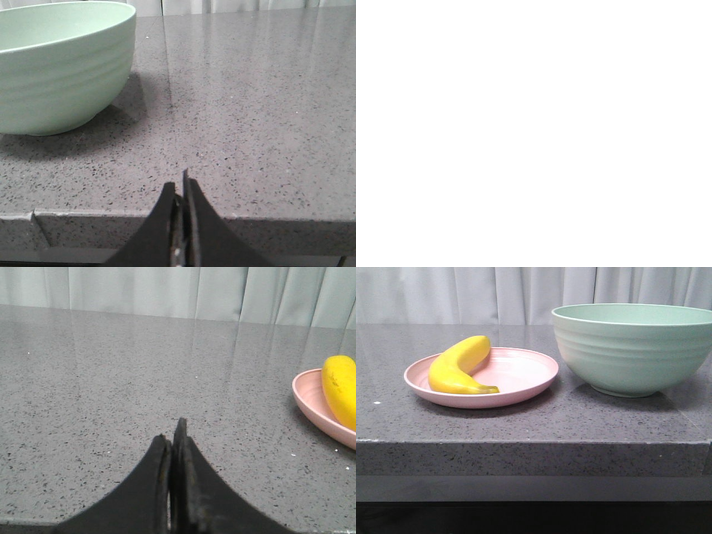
how far away is the spot at pixel 337,533 from the camera in this shot
190 mm
At what distance from the camera does the spot at pixel 153,509 appear?
66 mm
does the spot at pixel 308,366 sit further than 200 mm away from the lens
Answer yes or no.
Yes
I need to know which of the spot at pixel 136,448 and the spot at pixel 34,289 is farther from the camera.
The spot at pixel 34,289
